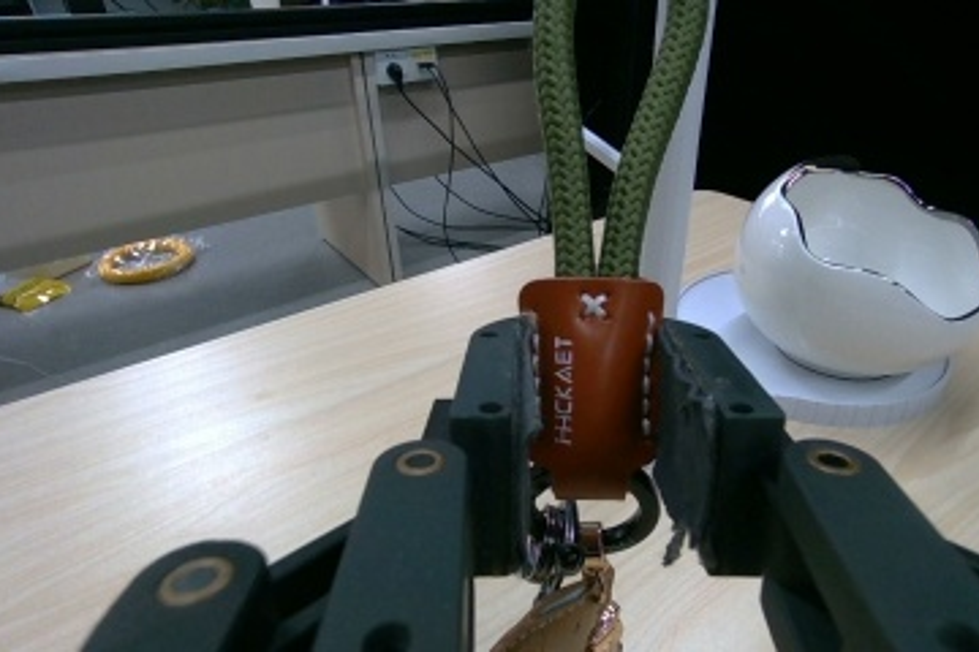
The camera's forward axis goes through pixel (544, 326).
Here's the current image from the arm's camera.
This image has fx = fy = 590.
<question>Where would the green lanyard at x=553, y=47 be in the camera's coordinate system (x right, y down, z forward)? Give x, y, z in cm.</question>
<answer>0.2, -4.9, 10.2</answer>
